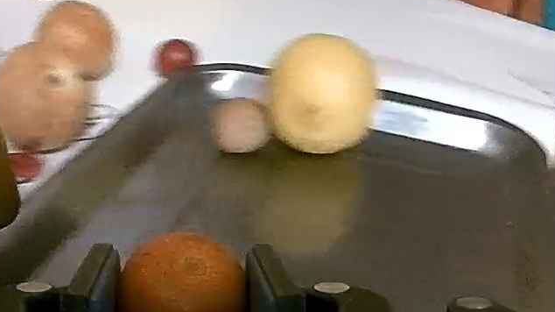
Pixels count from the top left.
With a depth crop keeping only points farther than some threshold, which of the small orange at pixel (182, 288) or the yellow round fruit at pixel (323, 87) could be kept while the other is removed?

the yellow round fruit

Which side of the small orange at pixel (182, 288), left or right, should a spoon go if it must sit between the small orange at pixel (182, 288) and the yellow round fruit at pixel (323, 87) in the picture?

right

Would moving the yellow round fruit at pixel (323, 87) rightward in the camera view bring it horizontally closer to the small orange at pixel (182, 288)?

no

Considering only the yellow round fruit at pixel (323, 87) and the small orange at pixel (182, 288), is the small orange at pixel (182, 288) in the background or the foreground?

the foreground

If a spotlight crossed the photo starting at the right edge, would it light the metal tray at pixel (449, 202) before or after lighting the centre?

before

